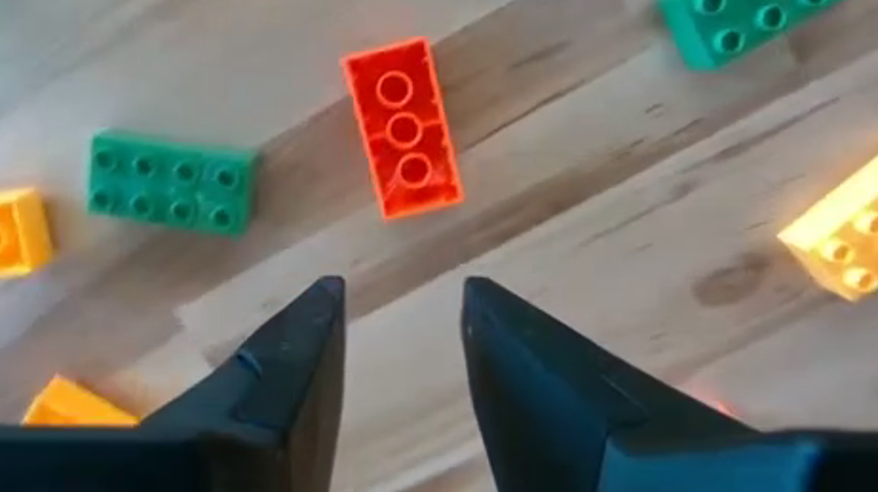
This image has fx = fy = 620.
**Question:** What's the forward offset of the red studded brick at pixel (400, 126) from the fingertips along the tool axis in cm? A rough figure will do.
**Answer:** 13 cm

